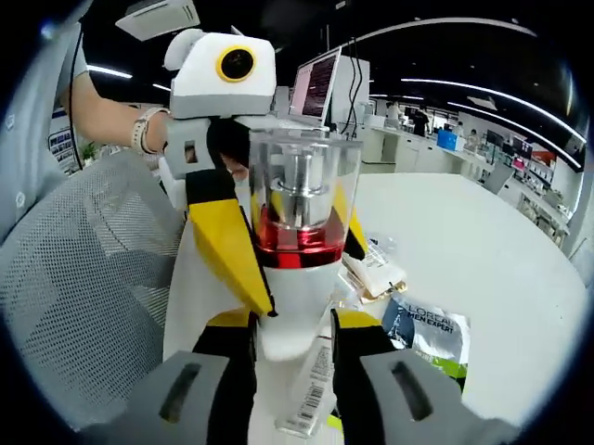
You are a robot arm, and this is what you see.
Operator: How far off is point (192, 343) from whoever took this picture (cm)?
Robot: 13.8 cm from the camera.
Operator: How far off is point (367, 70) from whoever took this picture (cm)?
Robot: 339.8 cm from the camera.
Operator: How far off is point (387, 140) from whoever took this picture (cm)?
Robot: 320.3 cm from the camera.
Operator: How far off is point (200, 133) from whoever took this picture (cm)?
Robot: 10.5 cm from the camera.
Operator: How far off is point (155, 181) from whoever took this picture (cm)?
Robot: 27.5 cm from the camera.
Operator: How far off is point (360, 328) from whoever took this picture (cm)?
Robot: 8.2 cm from the camera.
